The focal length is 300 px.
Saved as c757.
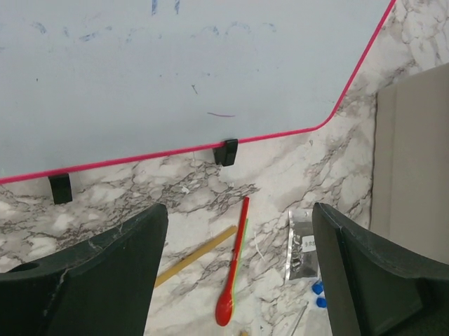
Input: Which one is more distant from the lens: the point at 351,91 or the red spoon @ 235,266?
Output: the point at 351,91
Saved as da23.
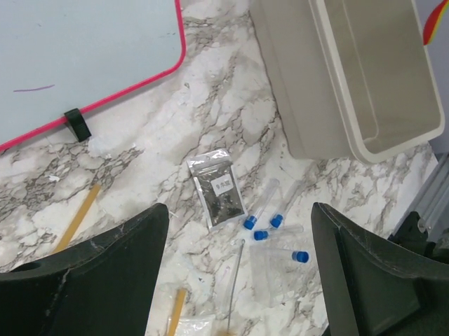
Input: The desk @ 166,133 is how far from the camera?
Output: Estimated at 37.7cm.
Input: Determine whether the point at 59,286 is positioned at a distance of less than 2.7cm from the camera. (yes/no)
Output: No
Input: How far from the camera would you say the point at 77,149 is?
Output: The camera is 33.2cm from the point at 77,149.
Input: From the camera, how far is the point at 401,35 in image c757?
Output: Looks like 50.1cm.
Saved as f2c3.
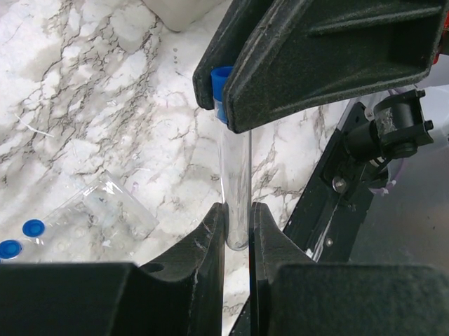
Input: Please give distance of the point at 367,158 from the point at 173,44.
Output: Roughly 34.7cm.
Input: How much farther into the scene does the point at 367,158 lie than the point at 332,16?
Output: 39.2cm more distance.
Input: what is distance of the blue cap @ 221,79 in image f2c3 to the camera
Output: Depth: 9.4cm.
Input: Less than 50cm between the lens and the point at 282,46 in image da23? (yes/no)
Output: Yes
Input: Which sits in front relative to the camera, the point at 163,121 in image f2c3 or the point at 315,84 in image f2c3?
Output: The point at 315,84 in image f2c3.
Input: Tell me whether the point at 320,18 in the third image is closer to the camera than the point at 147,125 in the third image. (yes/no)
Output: Yes
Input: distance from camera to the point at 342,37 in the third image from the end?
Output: About 26.8cm from the camera.
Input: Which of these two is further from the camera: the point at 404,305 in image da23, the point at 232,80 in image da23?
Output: Probably the point at 232,80 in image da23.
